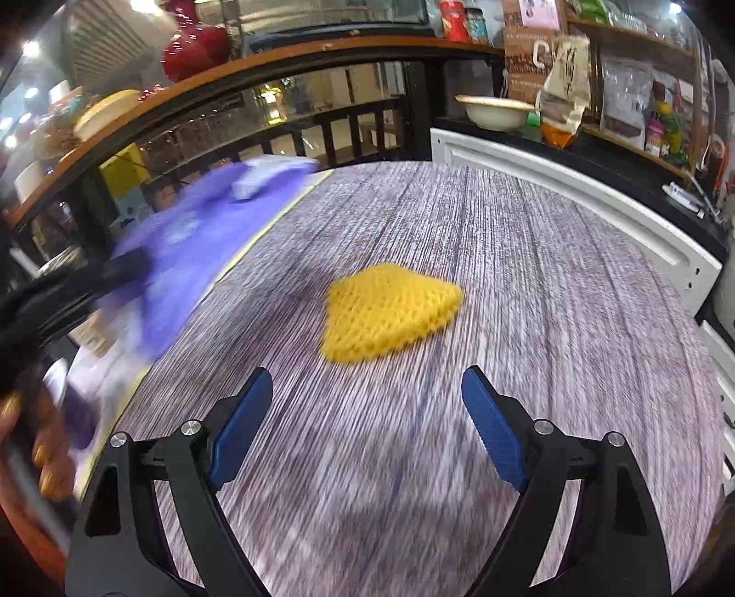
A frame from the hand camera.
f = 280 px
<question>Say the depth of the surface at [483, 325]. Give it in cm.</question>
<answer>Somewhere near 19.4 centimetres.</answer>
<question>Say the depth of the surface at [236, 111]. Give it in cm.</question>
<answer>Somewhere near 88.5 centimetres.</answer>
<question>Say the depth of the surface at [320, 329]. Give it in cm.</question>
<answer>Somewhere near 21.5 centimetres.</answer>
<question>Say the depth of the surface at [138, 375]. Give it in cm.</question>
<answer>Somewhere near 20.0 centimetres.</answer>
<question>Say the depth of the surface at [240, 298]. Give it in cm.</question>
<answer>Somewhere near 25.8 centimetres.</answer>
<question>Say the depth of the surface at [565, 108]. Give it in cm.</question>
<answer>Somewhere near 35.9 centimetres.</answer>
